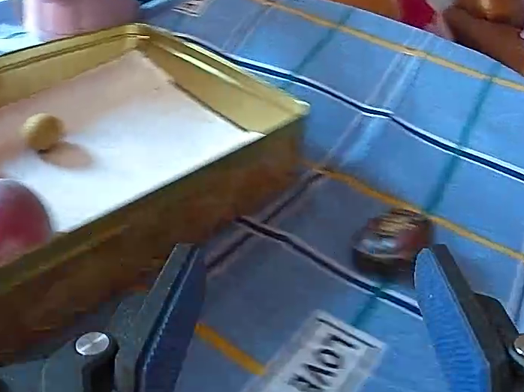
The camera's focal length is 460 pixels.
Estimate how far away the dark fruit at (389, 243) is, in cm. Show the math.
Actual size ≈ 4.2 cm
Edges: (368, 272), (415, 211)
Size in pixels = √((415 - 368)² + (272 - 211)²) = 77 px
Distance from the camera = focal length × actual size / size in pixels = 460 × 4.2 / 77 = 25.1 cm
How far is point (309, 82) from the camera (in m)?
0.393
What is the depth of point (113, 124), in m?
0.309
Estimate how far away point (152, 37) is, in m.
0.371
